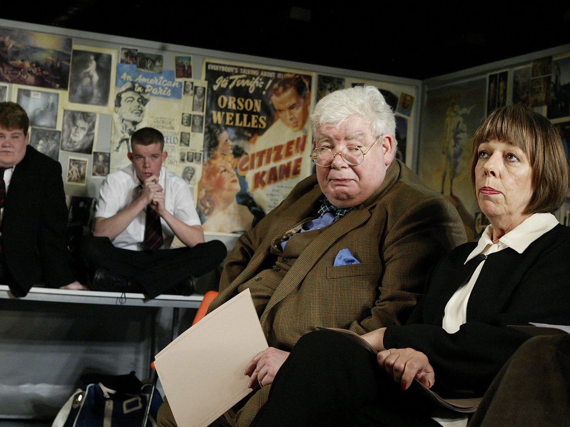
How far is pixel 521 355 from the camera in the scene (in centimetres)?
97

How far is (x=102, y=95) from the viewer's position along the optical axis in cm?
396

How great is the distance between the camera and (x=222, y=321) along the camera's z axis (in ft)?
5.72

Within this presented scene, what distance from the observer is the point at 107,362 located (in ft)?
13.2

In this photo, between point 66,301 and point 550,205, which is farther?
point 66,301

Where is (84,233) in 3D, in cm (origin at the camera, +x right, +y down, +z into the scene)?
(-121, 12, 394)

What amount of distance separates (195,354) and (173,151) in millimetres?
2518

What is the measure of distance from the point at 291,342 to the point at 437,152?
2.85 meters

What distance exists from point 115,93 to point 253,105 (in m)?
0.87

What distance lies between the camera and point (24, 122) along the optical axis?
11.6 feet

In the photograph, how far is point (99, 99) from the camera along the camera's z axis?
3.96 meters

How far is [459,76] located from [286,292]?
281cm

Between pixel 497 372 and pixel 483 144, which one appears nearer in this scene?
pixel 497 372

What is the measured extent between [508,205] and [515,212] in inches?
1.2

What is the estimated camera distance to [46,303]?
392 cm

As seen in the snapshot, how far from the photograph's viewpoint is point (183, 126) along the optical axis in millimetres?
4118

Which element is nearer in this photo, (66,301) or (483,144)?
(483,144)

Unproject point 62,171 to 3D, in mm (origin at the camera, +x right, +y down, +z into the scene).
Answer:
(-1321, -252, 3860)

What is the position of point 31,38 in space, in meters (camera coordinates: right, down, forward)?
(-1.50, -1.03, 3.84)

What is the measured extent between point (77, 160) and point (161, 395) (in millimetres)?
1502

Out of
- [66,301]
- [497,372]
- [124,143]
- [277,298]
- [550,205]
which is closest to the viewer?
[497,372]

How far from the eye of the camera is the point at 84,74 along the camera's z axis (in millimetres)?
3927

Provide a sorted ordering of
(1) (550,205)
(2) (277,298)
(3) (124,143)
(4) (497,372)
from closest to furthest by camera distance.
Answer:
(4) (497,372)
(1) (550,205)
(2) (277,298)
(3) (124,143)
